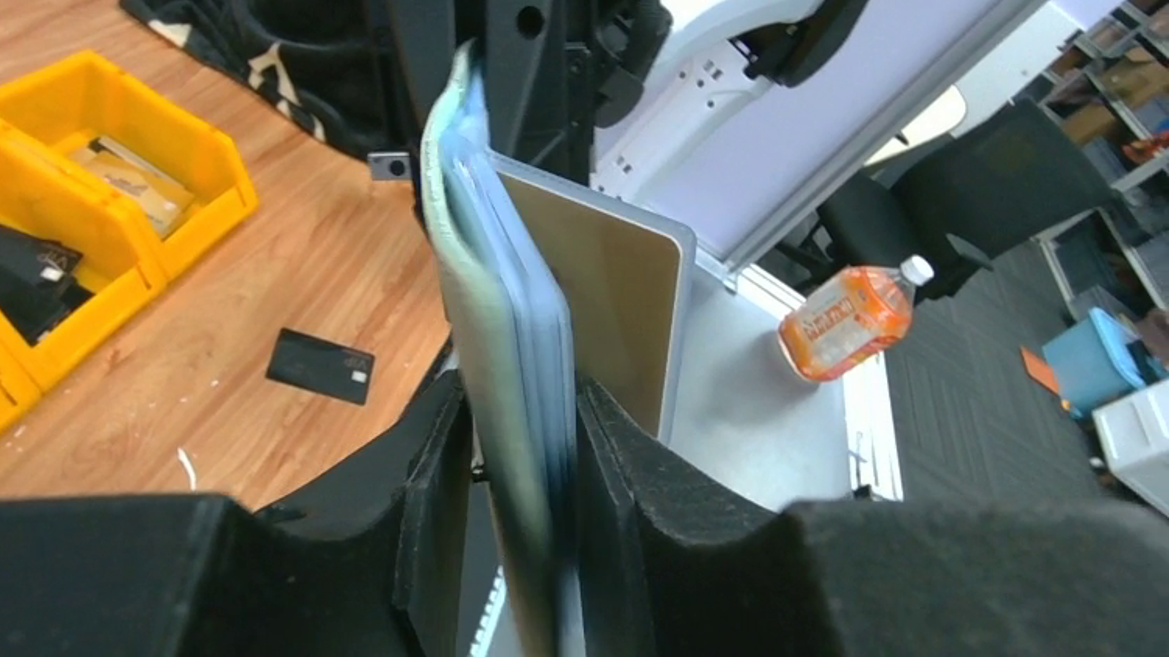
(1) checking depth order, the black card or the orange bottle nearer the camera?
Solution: the black card
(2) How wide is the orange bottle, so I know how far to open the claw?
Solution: 0.105 m
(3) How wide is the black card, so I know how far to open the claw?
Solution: 0.046 m
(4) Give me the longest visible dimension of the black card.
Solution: 0.085 m
